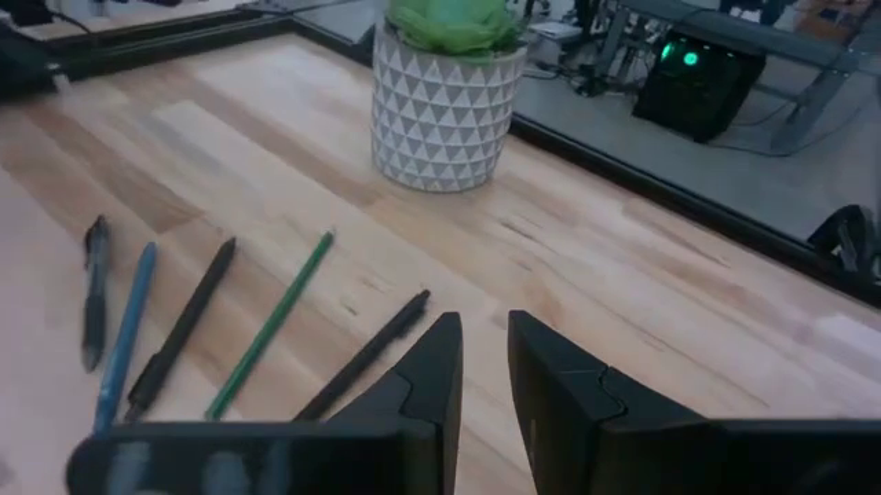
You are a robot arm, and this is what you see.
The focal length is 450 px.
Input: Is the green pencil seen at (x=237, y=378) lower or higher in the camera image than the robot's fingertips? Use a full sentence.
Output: The green pencil seen at (x=237, y=378) is lower in the camera image.
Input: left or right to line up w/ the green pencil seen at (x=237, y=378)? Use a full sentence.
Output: To grasp the green pencil seen at (x=237, y=378), the jaws have to slide left.
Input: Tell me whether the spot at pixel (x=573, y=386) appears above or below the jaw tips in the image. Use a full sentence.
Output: In the image, the spot at pixel (x=573, y=386) is below the jaw tips.
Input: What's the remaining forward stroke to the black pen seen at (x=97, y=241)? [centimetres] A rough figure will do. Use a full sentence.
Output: The gripper's remaining advance to be level with the black pen seen at (x=97, y=241) is 20 cm.
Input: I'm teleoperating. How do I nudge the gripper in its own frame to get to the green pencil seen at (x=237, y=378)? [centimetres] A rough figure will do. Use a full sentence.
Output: The gripper should go 13 cm left, 11 cm down and 12 cm forward.
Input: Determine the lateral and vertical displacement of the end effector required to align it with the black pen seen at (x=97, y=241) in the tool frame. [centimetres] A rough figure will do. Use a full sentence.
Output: It's 26 cm left and 5 cm down in the gripper's frame.
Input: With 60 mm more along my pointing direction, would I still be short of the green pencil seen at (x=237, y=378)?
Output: yes
